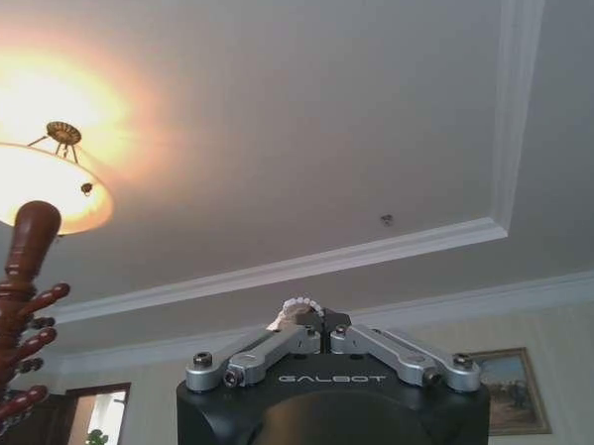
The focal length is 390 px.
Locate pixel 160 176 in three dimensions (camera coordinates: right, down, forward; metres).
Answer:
(-0.750, -0.250, 2.139)

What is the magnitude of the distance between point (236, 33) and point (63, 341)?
4.140 metres

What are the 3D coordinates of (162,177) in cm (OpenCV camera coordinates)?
(-74.2, -24.5, 214.8)

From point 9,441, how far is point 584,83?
5.376 meters

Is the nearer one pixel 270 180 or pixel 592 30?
pixel 592 30

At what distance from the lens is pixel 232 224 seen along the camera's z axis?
256.5cm

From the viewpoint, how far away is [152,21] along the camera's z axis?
1406 mm

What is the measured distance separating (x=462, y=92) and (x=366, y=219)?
1.054 m

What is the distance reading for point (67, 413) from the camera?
4.363 m

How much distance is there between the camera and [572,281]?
313.2 centimetres

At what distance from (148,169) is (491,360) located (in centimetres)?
290.7

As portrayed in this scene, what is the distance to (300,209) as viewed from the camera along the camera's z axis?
2.436 meters

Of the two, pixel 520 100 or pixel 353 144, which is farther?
pixel 353 144

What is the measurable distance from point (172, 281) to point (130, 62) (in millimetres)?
2122

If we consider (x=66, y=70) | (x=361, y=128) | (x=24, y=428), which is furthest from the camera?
(x=24, y=428)

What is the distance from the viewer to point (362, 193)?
230.9 centimetres

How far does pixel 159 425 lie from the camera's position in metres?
3.853

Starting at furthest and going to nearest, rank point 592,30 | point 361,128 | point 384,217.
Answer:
1. point 384,217
2. point 361,128
3. point 592,30

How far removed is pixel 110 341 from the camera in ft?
13.930

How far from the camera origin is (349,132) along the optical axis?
188.7 centimetres

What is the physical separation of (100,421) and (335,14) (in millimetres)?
4771

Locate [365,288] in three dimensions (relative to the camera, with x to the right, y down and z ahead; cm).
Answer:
(56.7, 55.1, 320.1)

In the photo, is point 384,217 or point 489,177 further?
point 384,217
